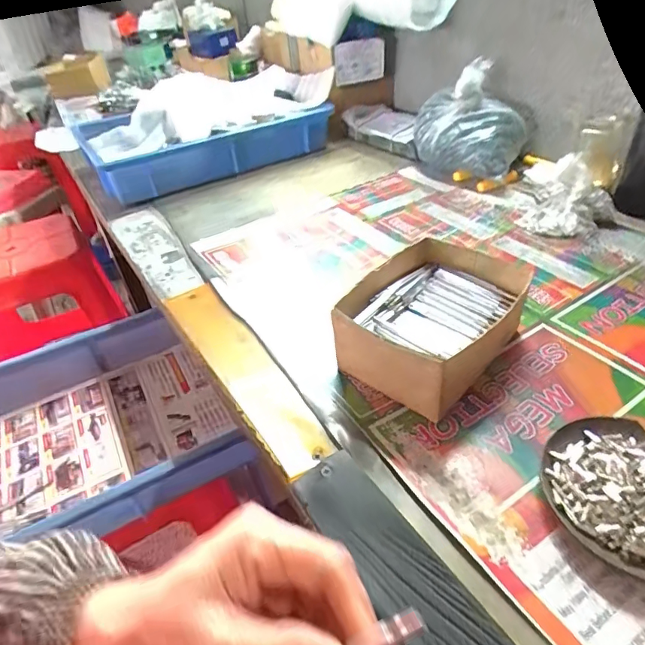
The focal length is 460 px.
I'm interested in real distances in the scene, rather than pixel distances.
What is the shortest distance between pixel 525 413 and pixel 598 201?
354mm

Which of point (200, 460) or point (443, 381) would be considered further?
point (200, 460)

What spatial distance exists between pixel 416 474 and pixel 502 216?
42.8 cm

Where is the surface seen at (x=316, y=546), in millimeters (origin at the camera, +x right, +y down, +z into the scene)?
(-2, 97, 199)

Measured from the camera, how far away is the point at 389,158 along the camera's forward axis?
2.650 feet

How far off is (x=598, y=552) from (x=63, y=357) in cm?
65.2

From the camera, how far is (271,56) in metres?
0.970

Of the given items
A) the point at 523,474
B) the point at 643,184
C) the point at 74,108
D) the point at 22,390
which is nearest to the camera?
the point at 523,474

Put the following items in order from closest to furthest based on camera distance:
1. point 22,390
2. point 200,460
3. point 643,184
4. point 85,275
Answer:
point 200,460 < point 643,184 < point 22,390 < point 85,275

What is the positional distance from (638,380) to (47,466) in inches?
25.39

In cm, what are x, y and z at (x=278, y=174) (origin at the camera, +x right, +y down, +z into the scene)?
(-7.8, -26.2, 81.0)

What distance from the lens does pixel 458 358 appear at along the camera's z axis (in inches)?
13.25

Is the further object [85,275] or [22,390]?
[85,275]

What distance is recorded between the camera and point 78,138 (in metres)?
0.914

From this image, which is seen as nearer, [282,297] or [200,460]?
[200,460]

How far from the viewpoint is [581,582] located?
0.274 meters

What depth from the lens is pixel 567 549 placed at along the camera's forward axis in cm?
29.0

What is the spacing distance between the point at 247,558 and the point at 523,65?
2.498 ft

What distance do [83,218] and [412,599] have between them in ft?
6.509

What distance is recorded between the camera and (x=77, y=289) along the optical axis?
3.460 ft

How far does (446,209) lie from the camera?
0.654m

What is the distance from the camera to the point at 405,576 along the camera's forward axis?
11.14 inches

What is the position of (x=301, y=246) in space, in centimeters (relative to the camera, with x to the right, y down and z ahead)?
(-2.8, -9.9, 60.5)
